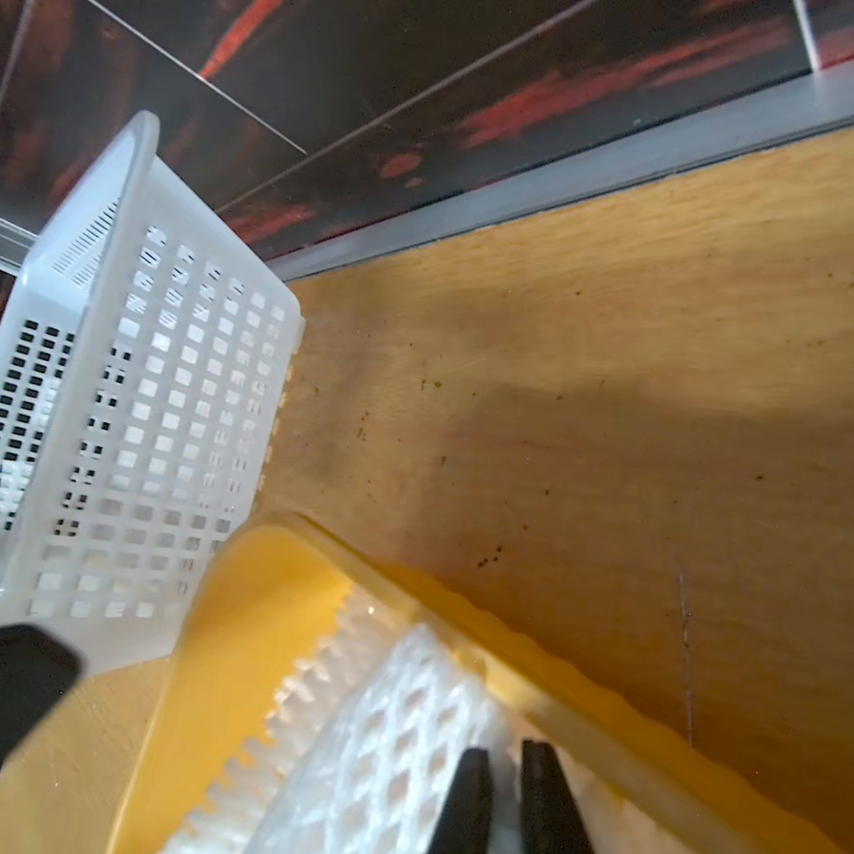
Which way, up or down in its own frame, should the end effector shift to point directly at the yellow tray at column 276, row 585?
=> down
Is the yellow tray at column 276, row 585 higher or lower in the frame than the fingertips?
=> higher
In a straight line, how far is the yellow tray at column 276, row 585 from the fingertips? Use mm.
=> 127 millimetres
